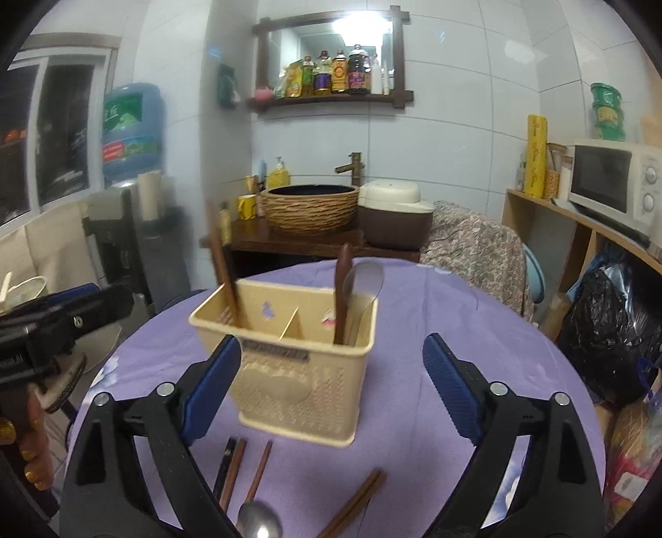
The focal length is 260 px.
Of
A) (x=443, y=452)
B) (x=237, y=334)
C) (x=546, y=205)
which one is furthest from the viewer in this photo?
(x=546, y=205)

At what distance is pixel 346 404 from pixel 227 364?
12.4 cm

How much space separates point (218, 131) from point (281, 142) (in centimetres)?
33.6

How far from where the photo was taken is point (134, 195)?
0.665 m

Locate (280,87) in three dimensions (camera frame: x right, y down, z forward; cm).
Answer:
(-23.3, -81.0, 92.7)

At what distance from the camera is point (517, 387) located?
25.6 cm

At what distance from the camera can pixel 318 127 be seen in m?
1.062

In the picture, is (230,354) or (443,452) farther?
(443,452)

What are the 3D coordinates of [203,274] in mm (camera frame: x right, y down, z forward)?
(-564, 32, 1021)

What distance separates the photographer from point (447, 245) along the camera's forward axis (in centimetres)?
73.4

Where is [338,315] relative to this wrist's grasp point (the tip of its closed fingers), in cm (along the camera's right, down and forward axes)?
(0.4, 0.4, 8.3)

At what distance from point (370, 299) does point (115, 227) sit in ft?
3.187

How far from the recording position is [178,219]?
837 mm

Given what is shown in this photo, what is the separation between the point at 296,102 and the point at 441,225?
0.828m

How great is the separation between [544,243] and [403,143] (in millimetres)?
822

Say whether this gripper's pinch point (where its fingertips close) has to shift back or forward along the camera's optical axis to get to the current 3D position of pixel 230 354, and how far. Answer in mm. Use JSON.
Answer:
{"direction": "back", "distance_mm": 30}

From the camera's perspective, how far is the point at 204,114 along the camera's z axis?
0.765 m

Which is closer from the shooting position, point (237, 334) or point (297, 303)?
point (237, 334)

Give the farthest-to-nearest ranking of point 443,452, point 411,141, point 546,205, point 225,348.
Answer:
point 411,141 > point 546,205 > point 443,452 > point 225,348

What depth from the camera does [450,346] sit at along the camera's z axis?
35.3 cm

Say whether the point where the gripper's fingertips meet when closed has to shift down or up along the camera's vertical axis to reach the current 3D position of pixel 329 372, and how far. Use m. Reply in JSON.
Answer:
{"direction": "down", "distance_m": 0.036}

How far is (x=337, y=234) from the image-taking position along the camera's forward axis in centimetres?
87.5

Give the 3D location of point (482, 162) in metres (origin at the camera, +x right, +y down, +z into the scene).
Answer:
(0.704, -0.489, 0.966)

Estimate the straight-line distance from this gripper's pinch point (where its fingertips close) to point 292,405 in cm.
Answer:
11.5

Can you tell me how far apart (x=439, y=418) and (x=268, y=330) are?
0.222 metres

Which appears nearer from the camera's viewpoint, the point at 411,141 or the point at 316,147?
the point at 411,141

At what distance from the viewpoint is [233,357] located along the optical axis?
102 mm
